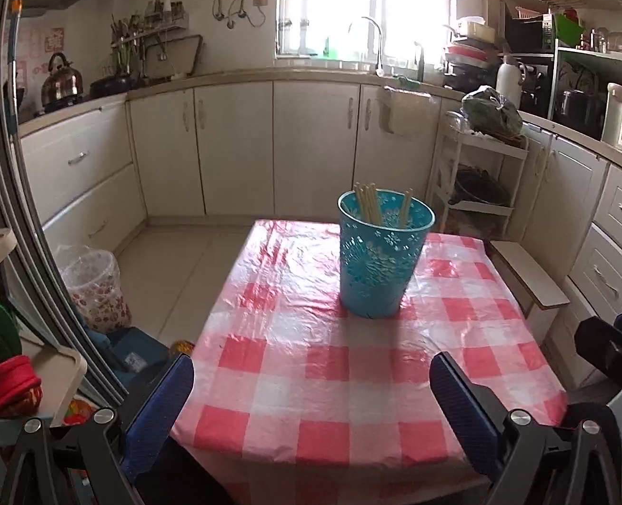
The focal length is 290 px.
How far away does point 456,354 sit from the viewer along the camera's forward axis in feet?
1.189

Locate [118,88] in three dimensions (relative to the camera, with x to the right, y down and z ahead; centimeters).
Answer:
(-100.3, -88.6, 112.3)

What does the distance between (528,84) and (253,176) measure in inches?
58.71

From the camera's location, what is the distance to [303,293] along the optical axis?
1.531ft

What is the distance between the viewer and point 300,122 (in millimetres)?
1206

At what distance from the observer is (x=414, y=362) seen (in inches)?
13.98

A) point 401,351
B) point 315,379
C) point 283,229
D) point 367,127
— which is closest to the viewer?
point 315,379

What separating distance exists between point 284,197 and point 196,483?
1.282 metres

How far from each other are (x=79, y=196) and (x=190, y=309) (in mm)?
678

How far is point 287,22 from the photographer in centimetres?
137.0

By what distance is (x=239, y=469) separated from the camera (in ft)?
0.815

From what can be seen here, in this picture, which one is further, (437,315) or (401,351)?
(437,315)

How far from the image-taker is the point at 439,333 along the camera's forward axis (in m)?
0.399

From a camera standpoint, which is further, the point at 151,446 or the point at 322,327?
the point at 322,327

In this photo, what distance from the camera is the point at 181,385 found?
94 millimetres

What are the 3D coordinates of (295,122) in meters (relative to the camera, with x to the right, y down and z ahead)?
(-0.065, -0.574, 1.207)

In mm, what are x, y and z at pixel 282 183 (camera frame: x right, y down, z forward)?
(-134, -330, 1371)

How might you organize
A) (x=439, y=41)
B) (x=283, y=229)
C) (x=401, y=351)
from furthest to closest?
1. (x=439, y=41)
2. (x=283, y=229)
3. (x=401, y=351)

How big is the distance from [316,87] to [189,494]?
133.6 centimetres

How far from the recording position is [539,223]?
93.8cm

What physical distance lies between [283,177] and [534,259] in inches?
46.69

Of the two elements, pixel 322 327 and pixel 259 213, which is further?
pixel 259 213

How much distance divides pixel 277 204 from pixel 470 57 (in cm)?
130.4
